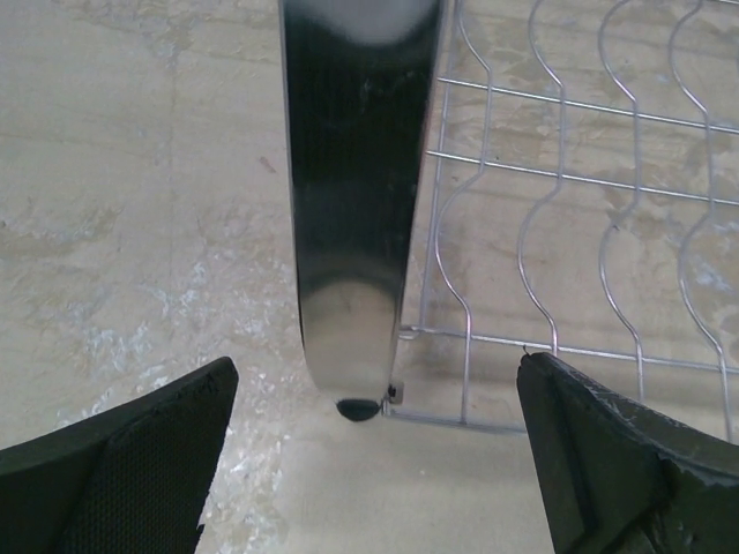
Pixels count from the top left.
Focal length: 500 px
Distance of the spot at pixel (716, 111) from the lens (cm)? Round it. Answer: 29 cm
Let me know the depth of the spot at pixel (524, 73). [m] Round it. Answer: 0.30 m
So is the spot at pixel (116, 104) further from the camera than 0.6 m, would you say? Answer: no
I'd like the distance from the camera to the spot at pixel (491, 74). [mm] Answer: 297 mm
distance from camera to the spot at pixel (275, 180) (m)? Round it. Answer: 0.28 m
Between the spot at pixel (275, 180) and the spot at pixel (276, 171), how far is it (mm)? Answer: 6 mm
